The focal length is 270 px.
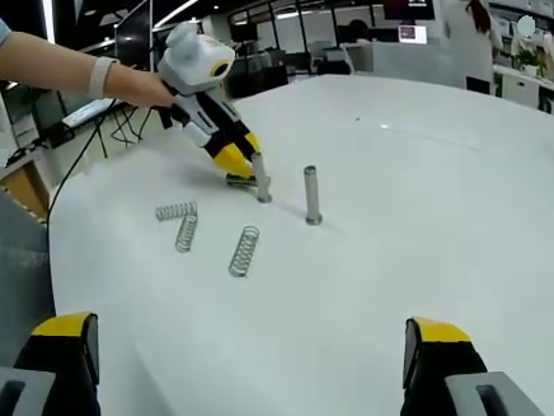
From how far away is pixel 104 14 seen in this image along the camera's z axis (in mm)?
3466

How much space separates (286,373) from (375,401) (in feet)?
0.196

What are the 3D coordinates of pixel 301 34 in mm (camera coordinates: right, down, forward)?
(635, -3717, 4961)

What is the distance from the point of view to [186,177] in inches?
15.96

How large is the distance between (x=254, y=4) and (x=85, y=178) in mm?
6108

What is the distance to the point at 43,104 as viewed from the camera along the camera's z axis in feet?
12.519

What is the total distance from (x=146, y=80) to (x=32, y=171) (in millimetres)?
2216

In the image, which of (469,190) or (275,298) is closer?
(275,298)

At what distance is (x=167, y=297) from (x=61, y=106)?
20.551ft

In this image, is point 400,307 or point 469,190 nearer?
point 400,307

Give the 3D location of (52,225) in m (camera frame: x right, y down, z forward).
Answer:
(-0.384, 0.033, 0.346)

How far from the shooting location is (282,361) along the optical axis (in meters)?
0.154

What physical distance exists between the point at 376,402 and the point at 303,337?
0.069 metres

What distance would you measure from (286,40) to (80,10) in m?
5.590

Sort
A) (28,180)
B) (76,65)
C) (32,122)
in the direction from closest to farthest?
1. (76,65)
2. (28,180)
3. (32,122)

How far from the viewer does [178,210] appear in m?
0.322

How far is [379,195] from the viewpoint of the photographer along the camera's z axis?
29.3 cm

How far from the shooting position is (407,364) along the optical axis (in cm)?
8.2

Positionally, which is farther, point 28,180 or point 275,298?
point 28,180

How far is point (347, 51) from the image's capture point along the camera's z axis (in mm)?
2253

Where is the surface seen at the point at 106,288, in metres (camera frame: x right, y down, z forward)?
(-0.169, 0.082, 0.222)

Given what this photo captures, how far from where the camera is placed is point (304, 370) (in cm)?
14.7

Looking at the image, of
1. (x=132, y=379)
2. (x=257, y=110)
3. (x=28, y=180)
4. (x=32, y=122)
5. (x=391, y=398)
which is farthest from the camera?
(x=32, y=122)
